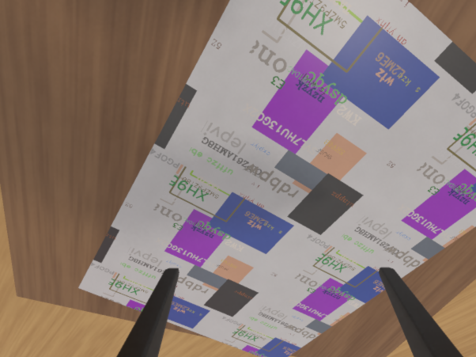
Does the hand's line of travel pass the sheet of paper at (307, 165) at a distance of 0.01 m or less? Write 1 for yes and 0 for no.
Answer: 0
Give the along-axis distance from the fingertip plane to the sheet of paper.
Answer: 0.061 m
How far past the fingertips, in the pointing direction, is the spot at (300, 14)?
Answer: 0.057 m
